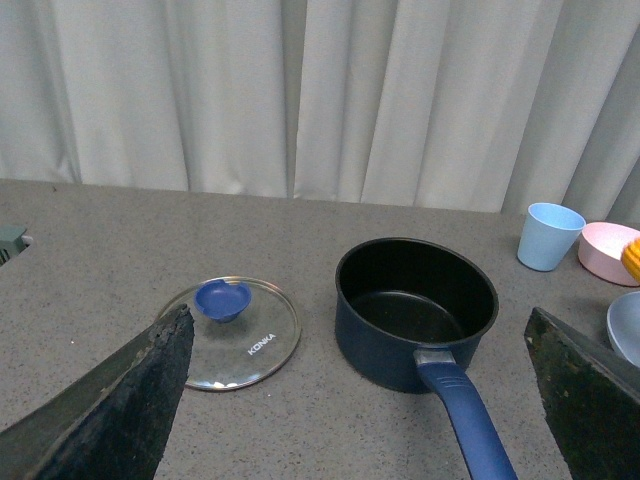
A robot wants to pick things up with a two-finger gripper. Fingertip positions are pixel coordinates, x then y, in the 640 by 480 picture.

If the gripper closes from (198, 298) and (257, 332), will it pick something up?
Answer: Yes

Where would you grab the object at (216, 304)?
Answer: [[193, 319], [260, 311]]

